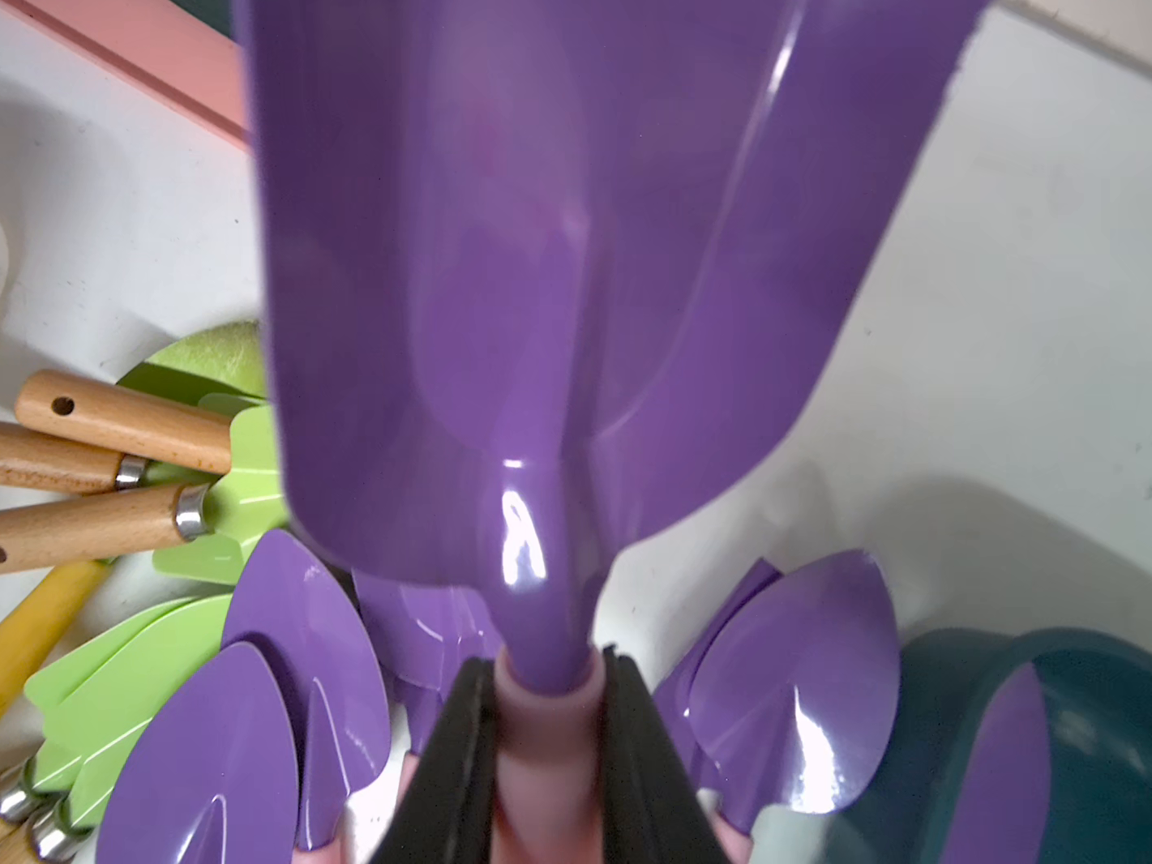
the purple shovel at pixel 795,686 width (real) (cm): 9
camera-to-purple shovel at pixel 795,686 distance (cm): 22
